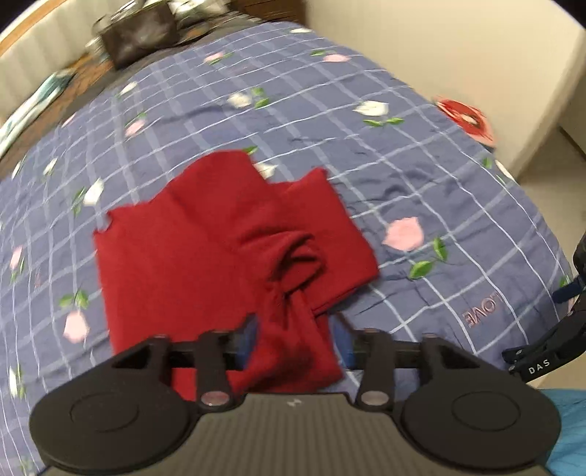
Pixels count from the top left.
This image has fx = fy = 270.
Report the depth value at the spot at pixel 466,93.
35.0 in
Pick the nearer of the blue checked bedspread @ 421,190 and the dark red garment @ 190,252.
The dark red garment
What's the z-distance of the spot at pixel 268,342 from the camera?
9.0 in
